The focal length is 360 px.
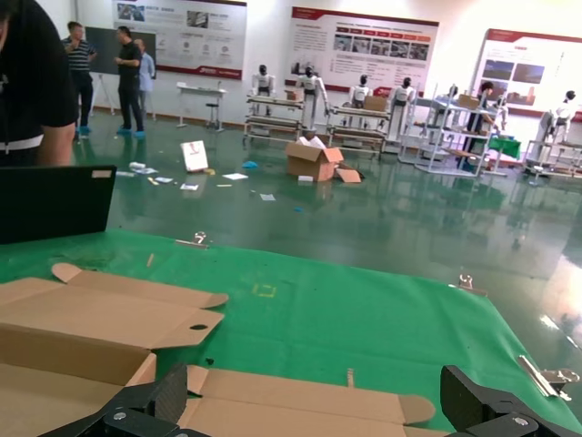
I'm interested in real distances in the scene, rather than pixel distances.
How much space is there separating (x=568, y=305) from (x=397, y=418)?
7.837ft

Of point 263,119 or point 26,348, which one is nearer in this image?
point 26,348

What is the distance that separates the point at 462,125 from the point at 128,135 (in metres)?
4.733

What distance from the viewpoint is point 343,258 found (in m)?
2.552

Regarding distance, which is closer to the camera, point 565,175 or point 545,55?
point 545,55

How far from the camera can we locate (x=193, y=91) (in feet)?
17.852

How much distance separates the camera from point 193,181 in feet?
12.435

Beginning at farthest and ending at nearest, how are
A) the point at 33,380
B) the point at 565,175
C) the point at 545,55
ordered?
the point at 565,175, the point at 545,55, the point at 33,380

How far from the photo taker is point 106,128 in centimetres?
542.8

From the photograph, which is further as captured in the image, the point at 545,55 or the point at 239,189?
the point at 545,55

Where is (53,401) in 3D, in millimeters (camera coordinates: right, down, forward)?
(-258, 194, 380)

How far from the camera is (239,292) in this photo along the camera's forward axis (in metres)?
0.630

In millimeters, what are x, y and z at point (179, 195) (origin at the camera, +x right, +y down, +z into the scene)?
(-1076, -243, 3384)

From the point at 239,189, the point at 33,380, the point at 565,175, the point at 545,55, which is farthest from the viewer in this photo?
the point at 565,175

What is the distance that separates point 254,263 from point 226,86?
5.219 m

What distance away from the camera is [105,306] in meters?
0.510

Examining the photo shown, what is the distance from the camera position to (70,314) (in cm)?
46.4

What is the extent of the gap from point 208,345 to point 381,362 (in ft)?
0.802

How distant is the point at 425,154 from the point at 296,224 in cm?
325.7

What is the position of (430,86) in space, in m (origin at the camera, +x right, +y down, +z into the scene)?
(1.828, -1.777, 4.703)

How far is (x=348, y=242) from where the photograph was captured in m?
2.799

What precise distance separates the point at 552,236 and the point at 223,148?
4.141 metres

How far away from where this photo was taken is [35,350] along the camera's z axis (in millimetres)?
413
